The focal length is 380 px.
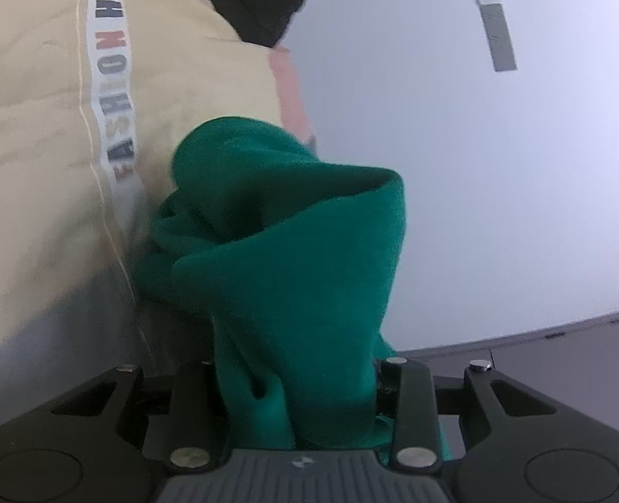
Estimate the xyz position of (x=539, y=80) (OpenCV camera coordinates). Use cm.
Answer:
(86.9, -63.9, 113.9)

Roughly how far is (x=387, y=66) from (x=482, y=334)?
1347 mm

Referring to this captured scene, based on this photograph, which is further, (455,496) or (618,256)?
(618,256)

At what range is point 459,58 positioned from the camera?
1179mm

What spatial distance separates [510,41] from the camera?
43.25 inches

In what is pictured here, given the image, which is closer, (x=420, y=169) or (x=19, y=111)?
(x=19, y=111)

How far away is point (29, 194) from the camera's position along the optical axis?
0.129 meters

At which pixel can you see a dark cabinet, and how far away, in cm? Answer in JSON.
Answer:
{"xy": [613, 368], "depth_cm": 132.3}

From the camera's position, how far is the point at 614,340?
4.748ft

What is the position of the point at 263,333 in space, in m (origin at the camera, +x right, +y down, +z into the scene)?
(-0.011, 0.020, 0.091)

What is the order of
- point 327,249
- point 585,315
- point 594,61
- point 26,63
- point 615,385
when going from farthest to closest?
point 585,315
point 615,385
point 594,61
point 26,63
point 327,249

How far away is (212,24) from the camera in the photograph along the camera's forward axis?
0.285 metres

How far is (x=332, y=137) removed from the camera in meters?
1.430

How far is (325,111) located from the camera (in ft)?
4.541

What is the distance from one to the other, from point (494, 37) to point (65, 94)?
142.8 centimetres

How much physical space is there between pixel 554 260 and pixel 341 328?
70.46 inches

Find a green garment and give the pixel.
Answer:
(300, 265)

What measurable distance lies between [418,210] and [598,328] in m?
1.237

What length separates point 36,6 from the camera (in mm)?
121
